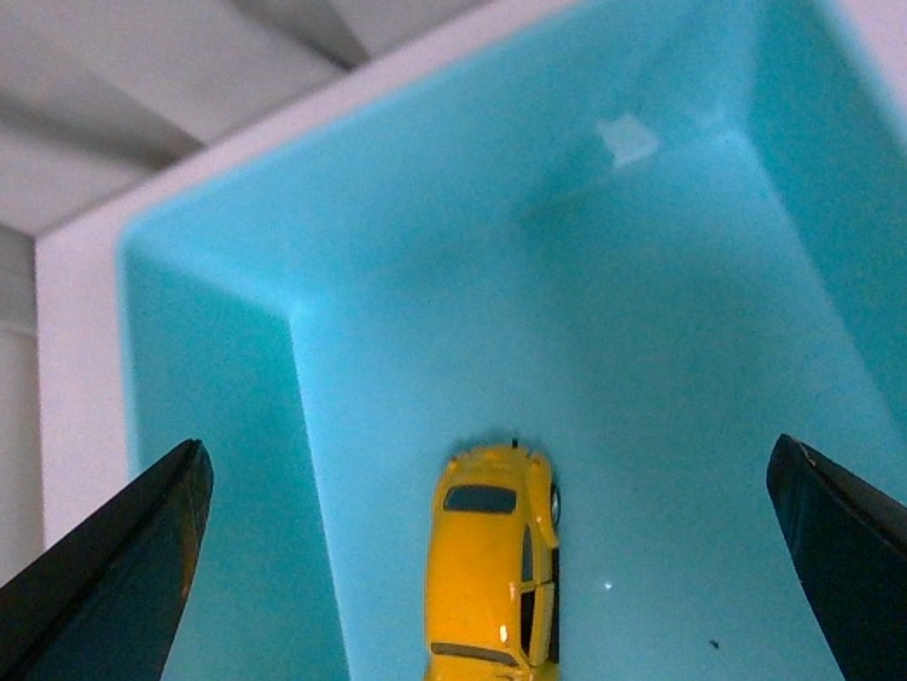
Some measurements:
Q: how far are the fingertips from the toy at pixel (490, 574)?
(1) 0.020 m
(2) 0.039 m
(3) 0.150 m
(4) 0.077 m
3
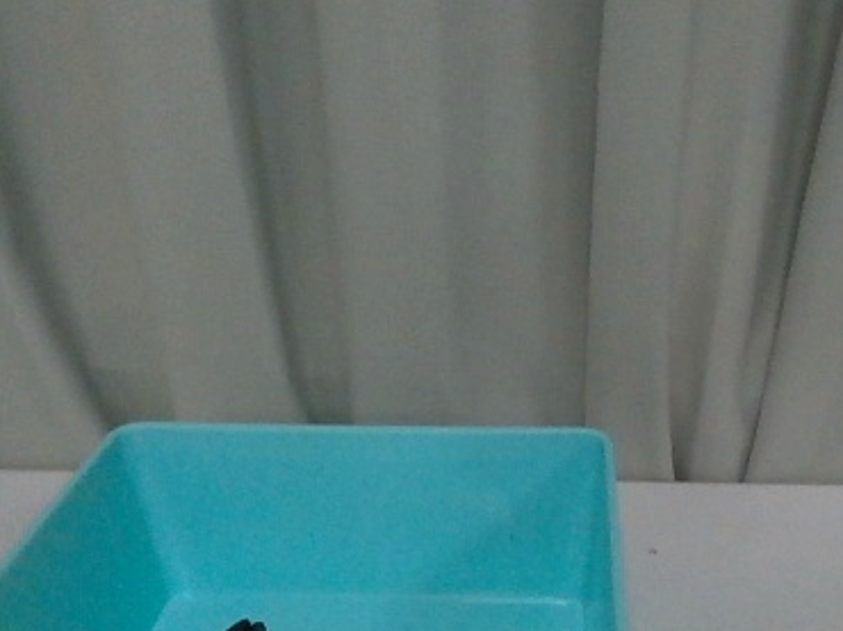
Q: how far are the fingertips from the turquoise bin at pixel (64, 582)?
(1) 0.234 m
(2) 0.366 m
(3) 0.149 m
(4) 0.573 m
2
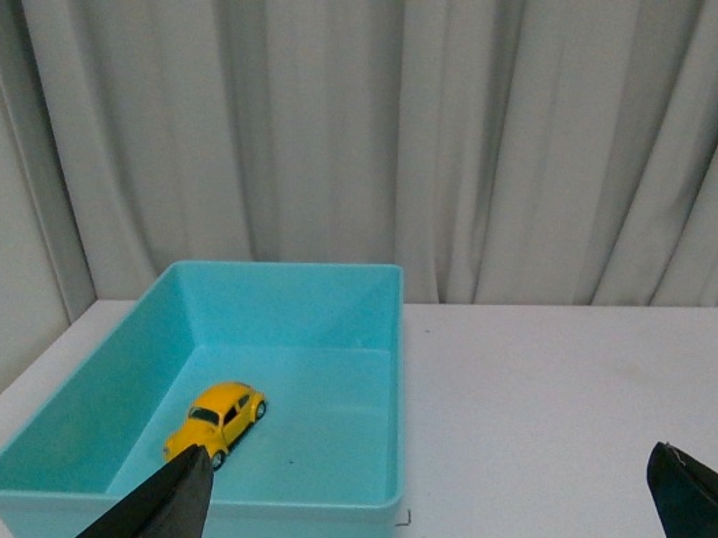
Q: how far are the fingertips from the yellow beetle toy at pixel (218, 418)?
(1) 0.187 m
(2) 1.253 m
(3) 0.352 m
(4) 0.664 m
3
